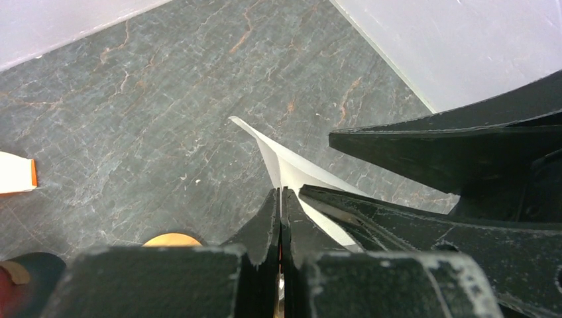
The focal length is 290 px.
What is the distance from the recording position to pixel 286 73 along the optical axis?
0.600m

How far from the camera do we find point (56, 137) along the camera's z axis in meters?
0.468

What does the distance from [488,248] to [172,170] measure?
0.482 metres

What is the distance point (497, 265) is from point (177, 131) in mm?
511

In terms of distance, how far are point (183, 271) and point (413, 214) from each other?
94 millimetres

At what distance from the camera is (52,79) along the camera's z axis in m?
0.495

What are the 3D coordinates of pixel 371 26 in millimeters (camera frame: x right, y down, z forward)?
(209, -323, 693)

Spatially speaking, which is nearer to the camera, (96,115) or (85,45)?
(96,115)

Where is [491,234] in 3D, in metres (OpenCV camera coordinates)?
(0.060, 0.022, 0.082)

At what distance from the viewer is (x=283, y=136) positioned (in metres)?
0.555

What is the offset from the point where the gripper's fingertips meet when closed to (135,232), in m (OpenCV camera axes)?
(-0.236, 0.097, 0.302)

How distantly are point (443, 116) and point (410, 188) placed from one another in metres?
0.501

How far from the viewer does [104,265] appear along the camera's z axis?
0.033 metres

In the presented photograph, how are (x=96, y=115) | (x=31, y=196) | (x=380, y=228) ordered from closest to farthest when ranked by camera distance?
(x=380, y=228) < (x=31, y=196) < (x=96, y=115)

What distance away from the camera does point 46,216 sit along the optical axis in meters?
0.432

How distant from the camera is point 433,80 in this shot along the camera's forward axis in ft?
2.139

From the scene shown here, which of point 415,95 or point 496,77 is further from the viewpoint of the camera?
point 415,95

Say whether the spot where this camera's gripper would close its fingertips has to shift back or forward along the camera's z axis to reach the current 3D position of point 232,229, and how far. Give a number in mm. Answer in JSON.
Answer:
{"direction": "forward", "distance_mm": 334}

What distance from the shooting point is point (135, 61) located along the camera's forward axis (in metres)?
0.538

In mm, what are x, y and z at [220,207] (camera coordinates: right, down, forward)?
(-112, 81, 490)

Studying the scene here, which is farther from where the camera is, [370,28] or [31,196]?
[370,28]

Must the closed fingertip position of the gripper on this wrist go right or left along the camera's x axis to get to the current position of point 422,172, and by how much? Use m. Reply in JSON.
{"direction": "right", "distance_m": 0.070}

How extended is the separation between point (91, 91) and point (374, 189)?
0.552m

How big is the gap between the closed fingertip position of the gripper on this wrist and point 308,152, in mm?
411

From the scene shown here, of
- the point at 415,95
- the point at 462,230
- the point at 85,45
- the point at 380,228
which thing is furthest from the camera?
the point at 415,95

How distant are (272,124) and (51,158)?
371 mm

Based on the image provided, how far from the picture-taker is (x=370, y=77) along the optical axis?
64.3 centimetres
